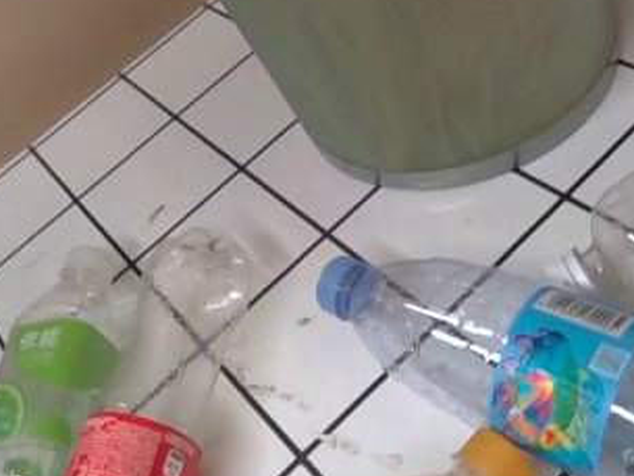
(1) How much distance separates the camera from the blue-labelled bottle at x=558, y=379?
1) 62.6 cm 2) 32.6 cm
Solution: 2
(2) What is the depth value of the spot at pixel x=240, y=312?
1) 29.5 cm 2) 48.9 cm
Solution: 2
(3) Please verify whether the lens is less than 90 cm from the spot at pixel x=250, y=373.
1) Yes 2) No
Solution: 1
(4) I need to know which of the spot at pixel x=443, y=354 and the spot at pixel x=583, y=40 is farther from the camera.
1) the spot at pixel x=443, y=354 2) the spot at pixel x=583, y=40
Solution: 2
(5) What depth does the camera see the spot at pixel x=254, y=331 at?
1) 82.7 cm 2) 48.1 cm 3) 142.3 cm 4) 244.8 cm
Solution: 2
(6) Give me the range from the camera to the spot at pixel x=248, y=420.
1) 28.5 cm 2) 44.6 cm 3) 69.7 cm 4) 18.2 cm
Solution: 2
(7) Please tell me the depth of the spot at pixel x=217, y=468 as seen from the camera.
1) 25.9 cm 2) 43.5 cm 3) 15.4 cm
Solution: 2
